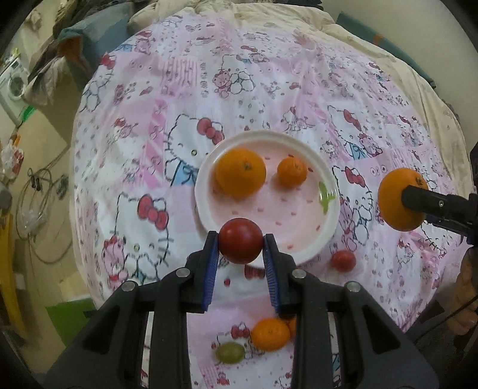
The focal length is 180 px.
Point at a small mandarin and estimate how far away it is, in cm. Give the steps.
Location: (292, 172)
Edge pixels: (287, 189), (295, 157)
Span in pixels = √((295 − 287)² + (189 − 157)²) = 33 px
Real span ≈ 4.7 cm
Depth = focal length × real span / span in pixels = 180 × 4.7 / 33 = 25.6 cm
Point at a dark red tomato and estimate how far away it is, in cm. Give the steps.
Location: (240, 245)
Edge pixels: (221, 227), (259, 254)
Span in pixels = √((259 − 221)² + (254 − 227)²) = 47 px
Real span ≈ 2.9 cm
Depth = focal length × real span / span in pixels = 180 × 2.9 / 47 = 11.1 cm
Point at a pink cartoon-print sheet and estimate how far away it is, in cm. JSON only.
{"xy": [268, 89], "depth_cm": 35.4}
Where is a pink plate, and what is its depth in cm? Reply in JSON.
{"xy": [298, 221], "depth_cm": 24.7}
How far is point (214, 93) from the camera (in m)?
0.318
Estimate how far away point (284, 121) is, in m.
0.310
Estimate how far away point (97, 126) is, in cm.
24.9
